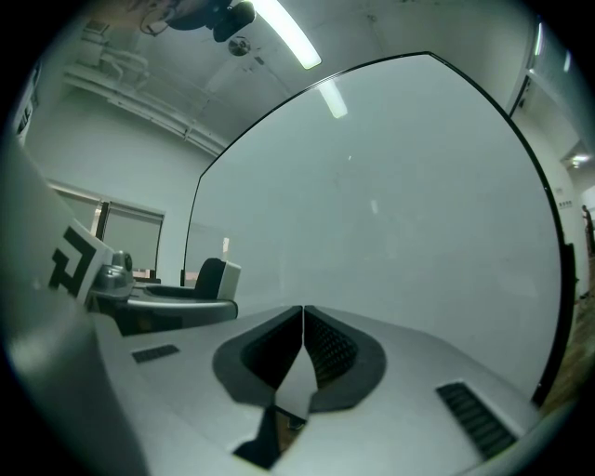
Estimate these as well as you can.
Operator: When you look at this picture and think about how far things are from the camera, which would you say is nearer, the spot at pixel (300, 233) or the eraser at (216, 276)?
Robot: The eraser at (216, 276), by the look of it.
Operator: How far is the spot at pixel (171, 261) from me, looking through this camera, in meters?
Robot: Maybe 1.351 m.
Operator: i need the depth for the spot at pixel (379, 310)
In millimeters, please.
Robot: Around 150 mm.
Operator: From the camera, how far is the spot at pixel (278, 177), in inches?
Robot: Roughly 11.6 in.
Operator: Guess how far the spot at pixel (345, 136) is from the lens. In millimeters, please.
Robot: It's roughly 222 mm from the lens.
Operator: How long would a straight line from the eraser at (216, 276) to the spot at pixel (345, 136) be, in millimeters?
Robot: Looks like 298 mm.
